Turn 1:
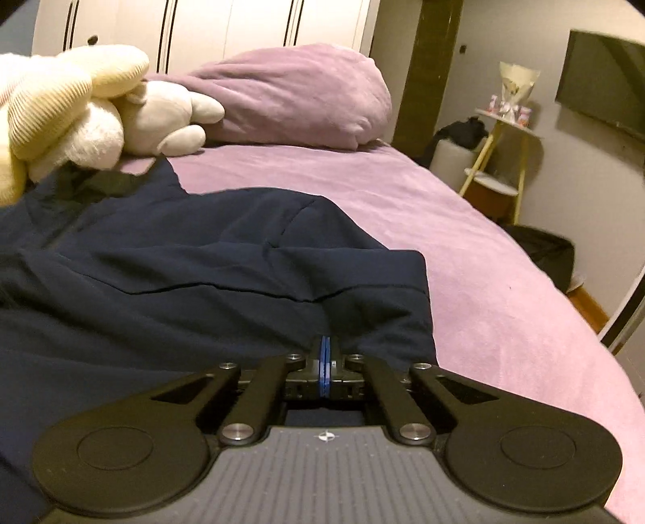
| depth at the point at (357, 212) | 32.4cm. |
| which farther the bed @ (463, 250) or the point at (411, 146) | The point at (411, 146). |
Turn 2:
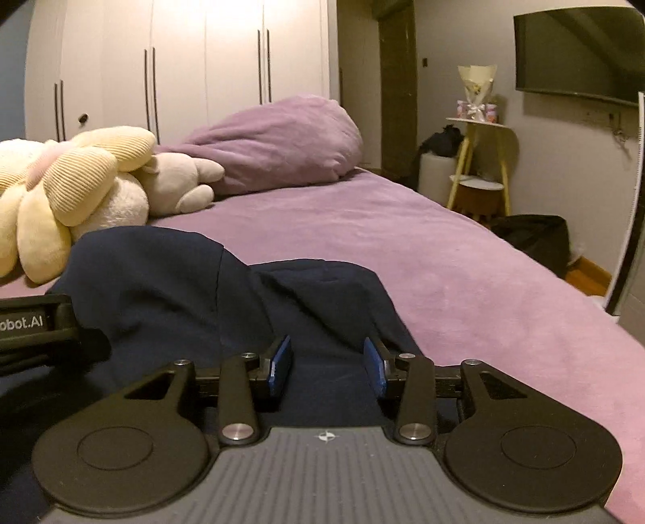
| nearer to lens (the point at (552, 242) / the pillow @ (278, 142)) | The pillow @ (278, 142). |
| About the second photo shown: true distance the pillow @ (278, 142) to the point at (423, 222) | 42.0cm. |
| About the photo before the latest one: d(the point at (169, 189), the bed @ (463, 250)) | 30.7cm. |
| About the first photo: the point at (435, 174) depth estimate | 195.1cm. |
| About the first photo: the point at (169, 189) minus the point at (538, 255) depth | -99.9cm. |
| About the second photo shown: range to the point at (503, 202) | 170.4cm. |
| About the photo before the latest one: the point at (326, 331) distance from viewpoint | 14.2cm. |
